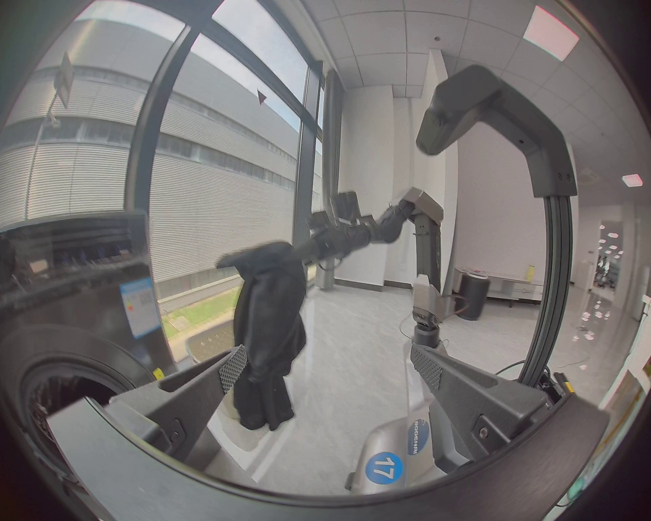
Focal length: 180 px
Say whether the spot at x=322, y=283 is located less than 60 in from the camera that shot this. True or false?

false

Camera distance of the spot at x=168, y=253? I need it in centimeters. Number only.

65.3

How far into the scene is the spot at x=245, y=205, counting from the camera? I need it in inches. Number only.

44.0

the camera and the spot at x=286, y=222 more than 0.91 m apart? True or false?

true

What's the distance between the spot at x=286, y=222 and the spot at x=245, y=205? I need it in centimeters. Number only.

51.8

